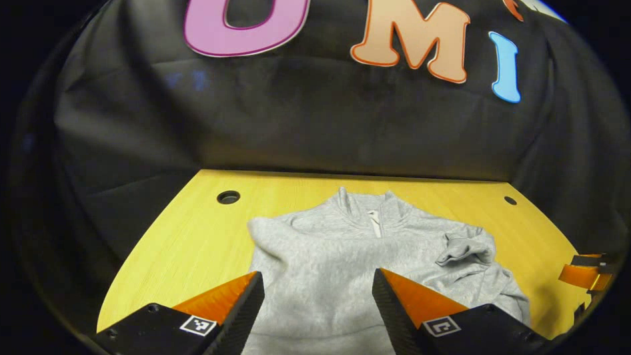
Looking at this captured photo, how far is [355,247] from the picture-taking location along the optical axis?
254 millimetres

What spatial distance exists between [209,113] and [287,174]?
263 millimetres

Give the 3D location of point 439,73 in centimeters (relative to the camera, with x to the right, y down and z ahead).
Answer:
(30.0, -29.3, 40.2)

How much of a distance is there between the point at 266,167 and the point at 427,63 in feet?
1.654

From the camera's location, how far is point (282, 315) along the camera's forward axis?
18.4cm

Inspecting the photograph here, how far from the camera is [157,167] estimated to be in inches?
17.72

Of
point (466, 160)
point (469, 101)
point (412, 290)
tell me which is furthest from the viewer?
point (466, 160)

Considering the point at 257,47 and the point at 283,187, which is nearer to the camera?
the point at 257,47

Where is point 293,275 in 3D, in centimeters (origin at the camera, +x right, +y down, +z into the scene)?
(-2.5, 12.3, 21.1)

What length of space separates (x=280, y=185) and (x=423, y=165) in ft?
1.268

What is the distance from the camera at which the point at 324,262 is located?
226 mm

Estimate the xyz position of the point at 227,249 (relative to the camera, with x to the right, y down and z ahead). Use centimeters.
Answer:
(-14.0, 12.8, 30.2)

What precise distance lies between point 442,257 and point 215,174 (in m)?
0.545

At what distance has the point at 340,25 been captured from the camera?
0.327 metres

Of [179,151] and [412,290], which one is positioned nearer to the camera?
[412,290]

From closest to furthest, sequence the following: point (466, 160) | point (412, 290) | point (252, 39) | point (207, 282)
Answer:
point (412, 290) < point (207, 282) < point (252, 39) < point (466, 160)

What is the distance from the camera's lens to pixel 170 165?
47.0 centimetres

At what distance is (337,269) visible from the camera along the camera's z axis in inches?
8.97

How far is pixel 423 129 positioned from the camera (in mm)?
486

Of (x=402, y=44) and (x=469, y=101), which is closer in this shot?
(x=402, y=44)

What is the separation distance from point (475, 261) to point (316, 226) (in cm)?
27.1

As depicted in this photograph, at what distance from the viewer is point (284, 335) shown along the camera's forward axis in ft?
0.549

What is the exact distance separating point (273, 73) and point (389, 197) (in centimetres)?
38.0
